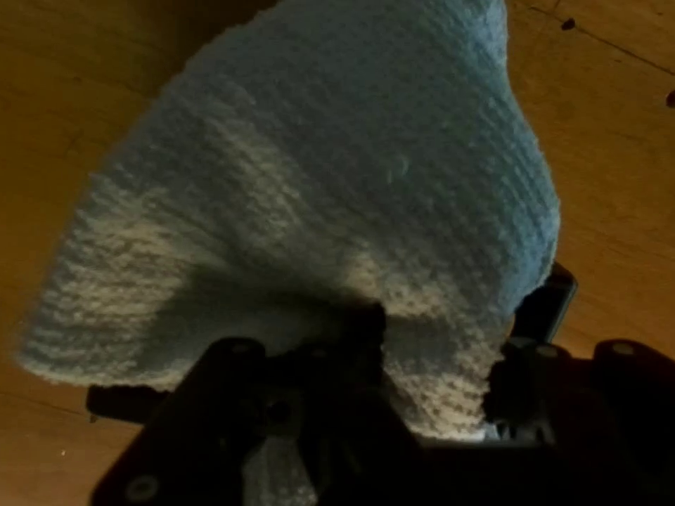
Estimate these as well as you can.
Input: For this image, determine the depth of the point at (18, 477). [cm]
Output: Close to 32.8 cm.
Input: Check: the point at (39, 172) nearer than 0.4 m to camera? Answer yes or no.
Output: Yes.
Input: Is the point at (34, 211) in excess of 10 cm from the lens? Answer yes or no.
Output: Yes.
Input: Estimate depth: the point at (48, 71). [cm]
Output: The depth is 24.1 cm.
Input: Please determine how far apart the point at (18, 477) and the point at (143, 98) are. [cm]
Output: Roughly 26.3 cm in a straight line.
